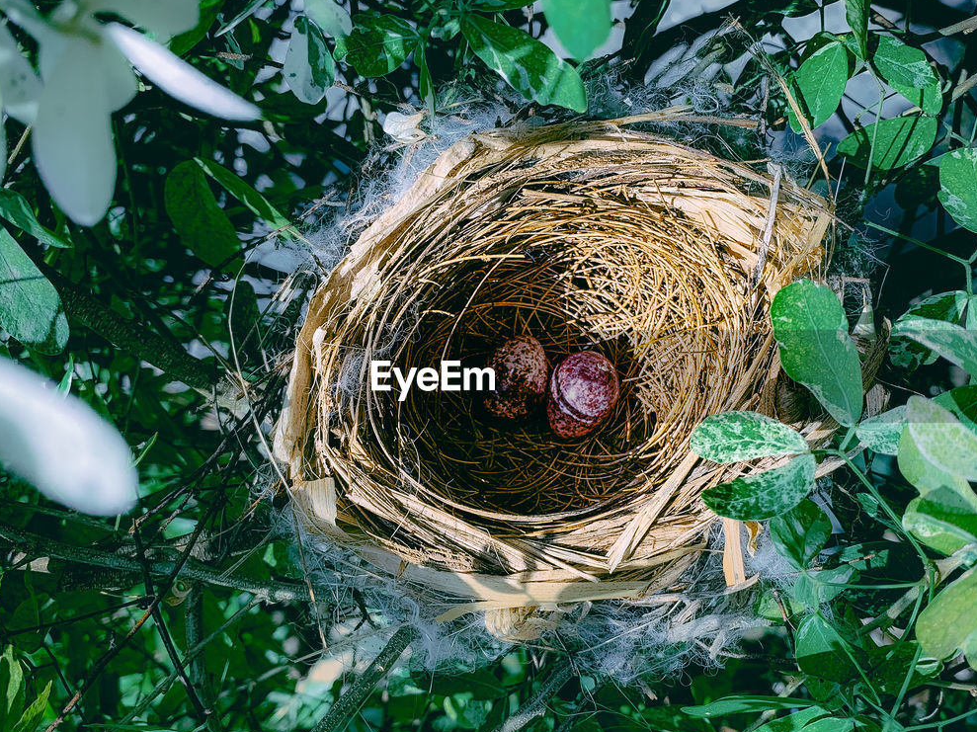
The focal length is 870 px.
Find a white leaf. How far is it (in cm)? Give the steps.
Pixel: (75, 130)
Edge pixels: (69, 40), (83, 225)
Apparent size = sqrt((83 - 69)^2 + (225 - 40)^2) = 186 px
Real size: about 2.8 cm
Distance = focal length * real size / apparent size = 870 * 2.8 / 186 = 13.1 cm
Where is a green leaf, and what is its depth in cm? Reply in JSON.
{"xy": [10, 283], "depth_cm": 22.8}
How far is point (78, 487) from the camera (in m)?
0.153
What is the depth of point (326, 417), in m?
0.298
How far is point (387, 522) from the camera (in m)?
0.309
